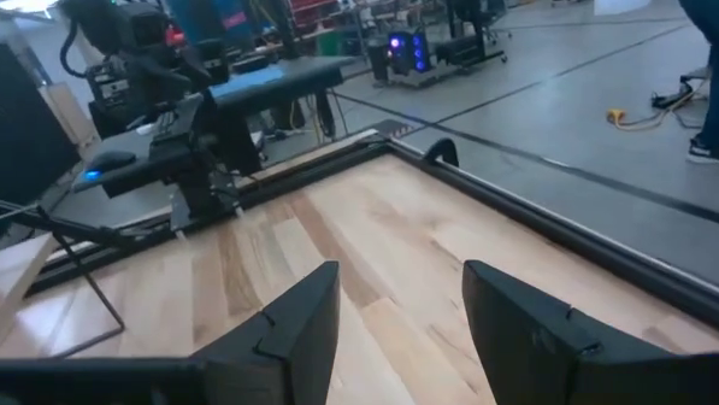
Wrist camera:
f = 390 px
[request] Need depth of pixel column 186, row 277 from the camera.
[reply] Its depth is about 22.2 inches.
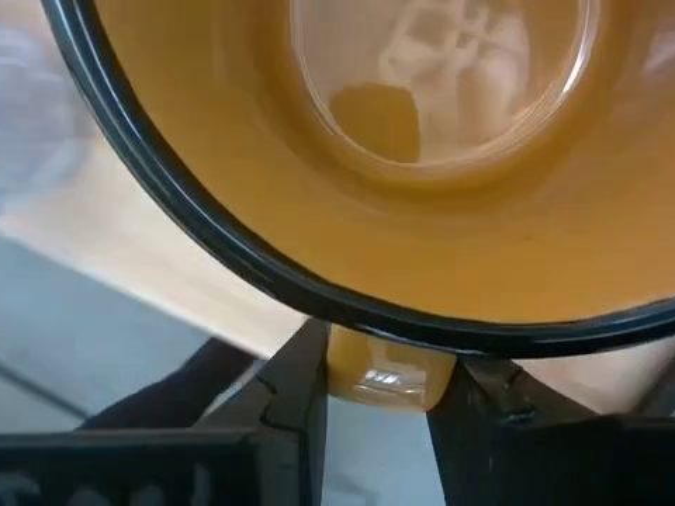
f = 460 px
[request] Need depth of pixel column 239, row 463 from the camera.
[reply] Its depth is about 1.6 inches.
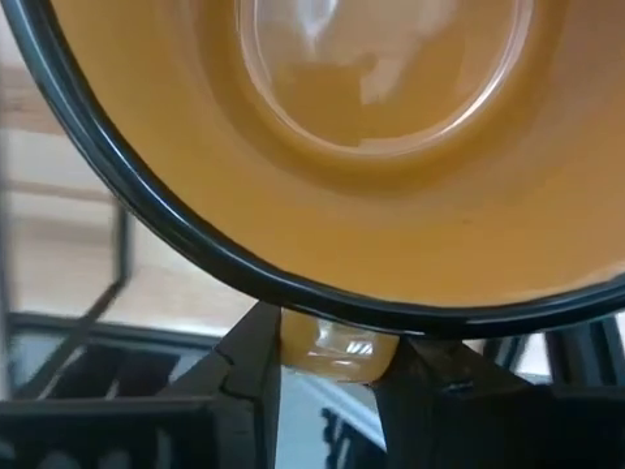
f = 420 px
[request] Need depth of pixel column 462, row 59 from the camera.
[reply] Its depth is about 5.5 inches.
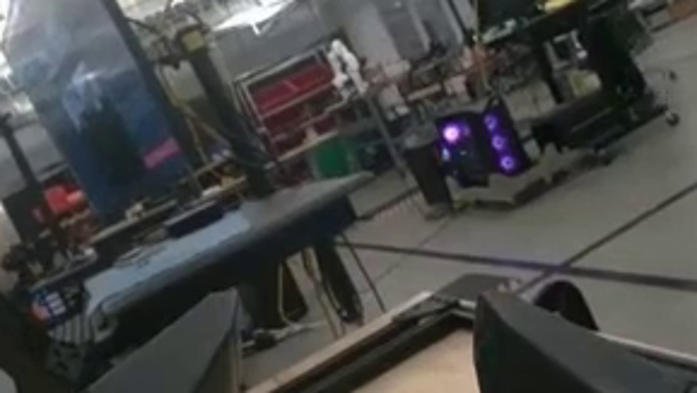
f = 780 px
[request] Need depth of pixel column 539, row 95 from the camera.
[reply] Its depth is about 201.8 inches.
